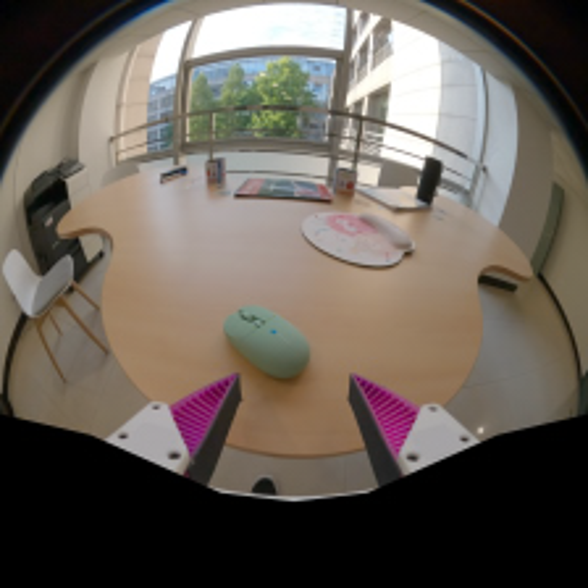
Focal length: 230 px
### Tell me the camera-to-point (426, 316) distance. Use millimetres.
Approximately 301mm.

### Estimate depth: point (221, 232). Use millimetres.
Close to 429mm.

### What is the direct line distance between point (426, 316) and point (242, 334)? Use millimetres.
260mm

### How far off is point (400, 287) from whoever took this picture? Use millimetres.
Roughly 346mm from the viewpoint.

